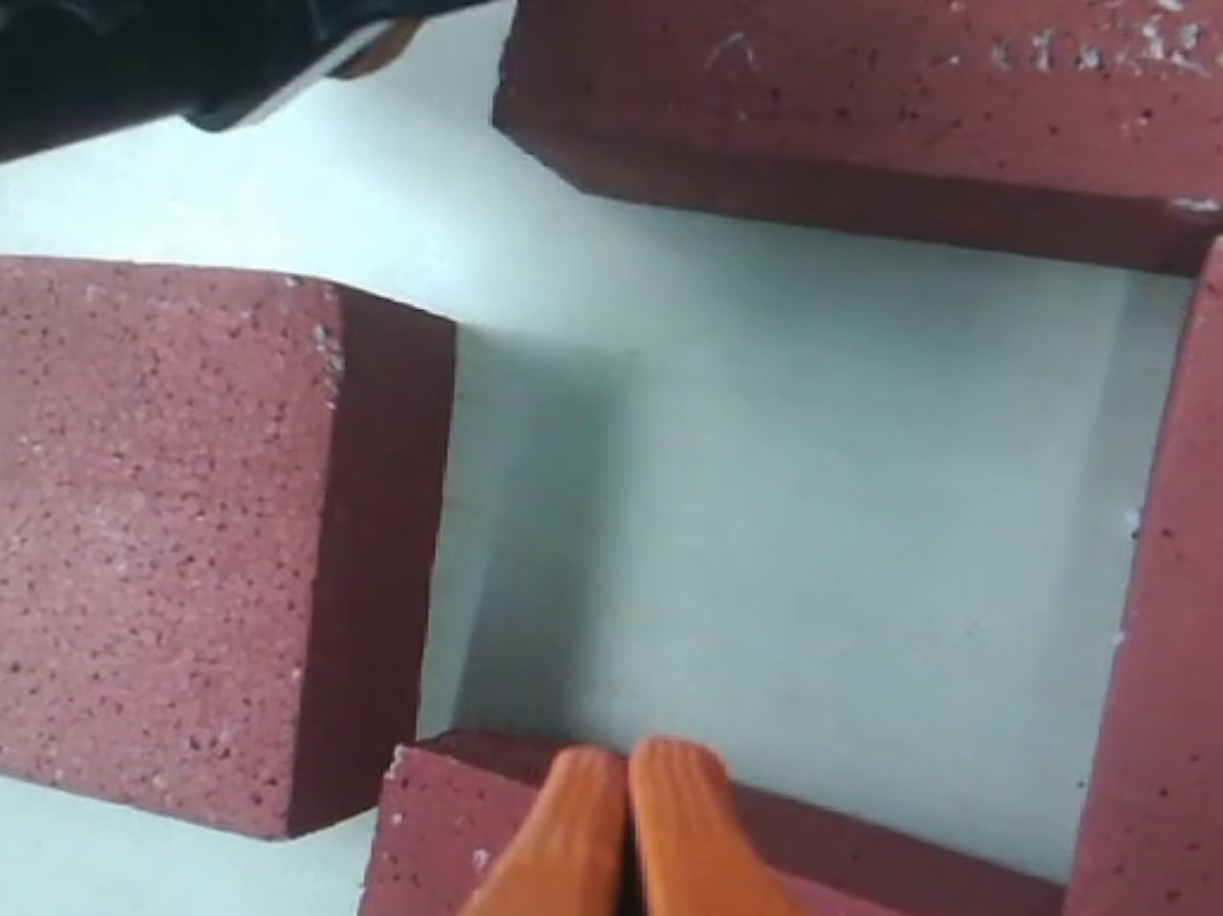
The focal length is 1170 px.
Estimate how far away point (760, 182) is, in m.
0.23
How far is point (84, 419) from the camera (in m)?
0.26
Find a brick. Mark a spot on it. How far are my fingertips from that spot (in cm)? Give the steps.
Where the fingertips would meet: at (633, 832), depth ≈ 12.0 cm
Brick: at (162, 477), depth ≈ 25.5 cm
Forward = object depth − fingertip depth = 25.5 − 12.0 = 13.5 cm
Right of the fingertips ≈ -10.2 cm
Down from the fingertips ≈ -4.1 cm
Distance = √(forward² + right² + down²) = √(13.5² + (-10.2)² + (-4.1)²) = 17.4 cm
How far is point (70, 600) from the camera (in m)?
0.26
